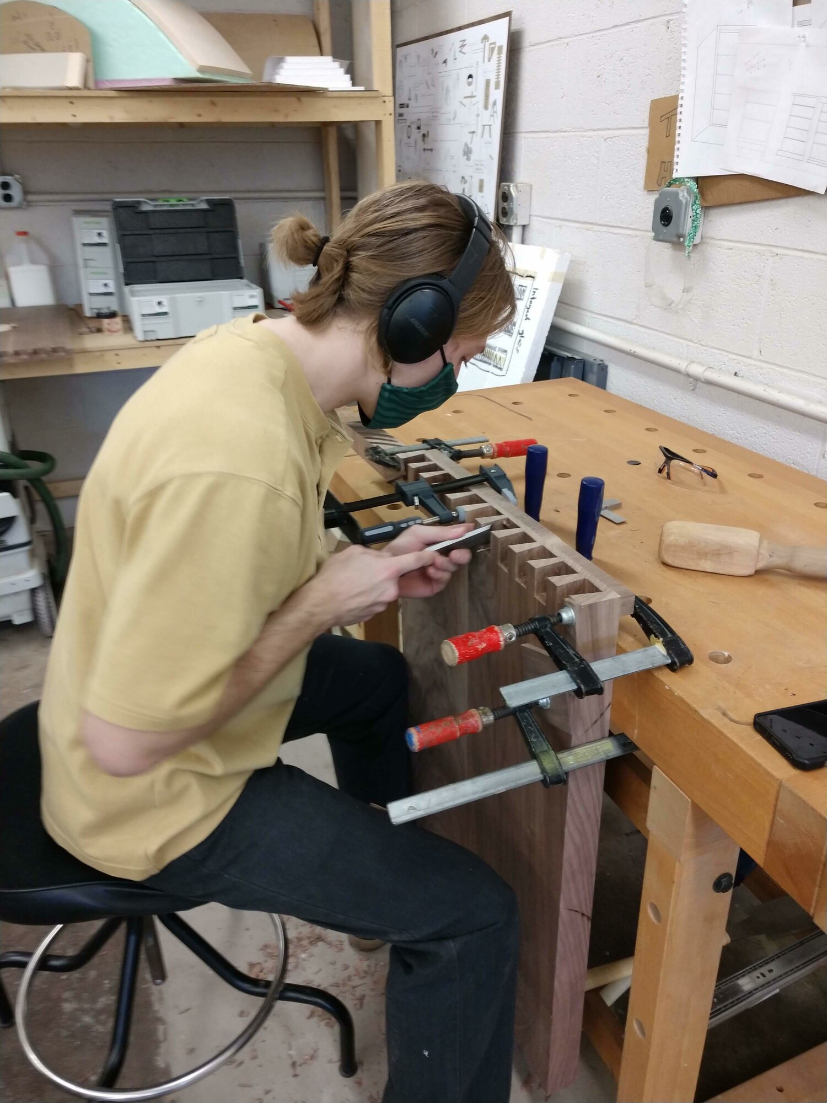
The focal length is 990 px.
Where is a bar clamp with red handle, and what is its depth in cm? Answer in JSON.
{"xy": [449, 450], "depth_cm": 143.0}
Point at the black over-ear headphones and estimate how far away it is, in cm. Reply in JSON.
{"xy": [433, 299], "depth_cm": 114.0}
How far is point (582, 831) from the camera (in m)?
1.18
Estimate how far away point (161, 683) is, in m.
0.97
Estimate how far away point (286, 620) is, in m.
1.10
